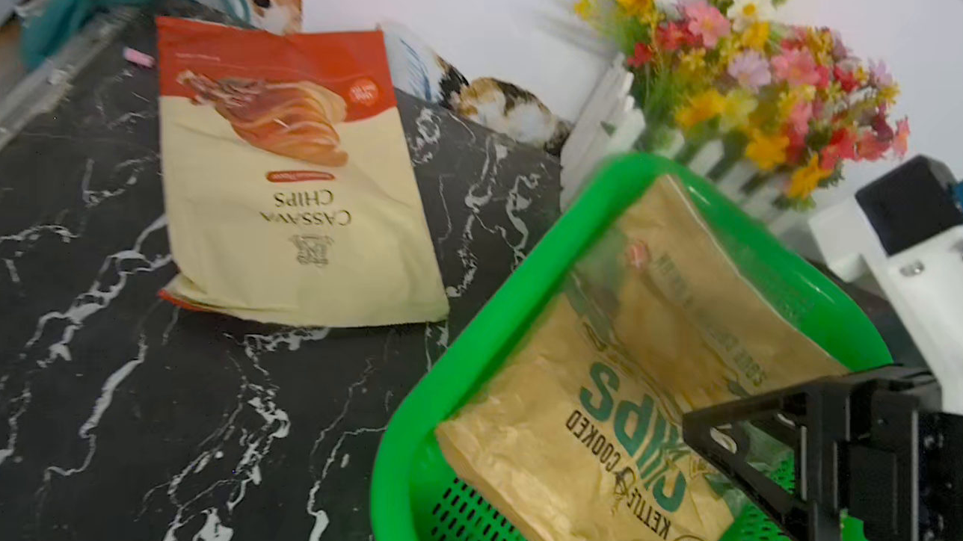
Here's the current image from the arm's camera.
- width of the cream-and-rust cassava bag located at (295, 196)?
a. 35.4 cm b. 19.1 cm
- b.
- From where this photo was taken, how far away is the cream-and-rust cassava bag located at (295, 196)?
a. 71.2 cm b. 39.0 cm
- b.
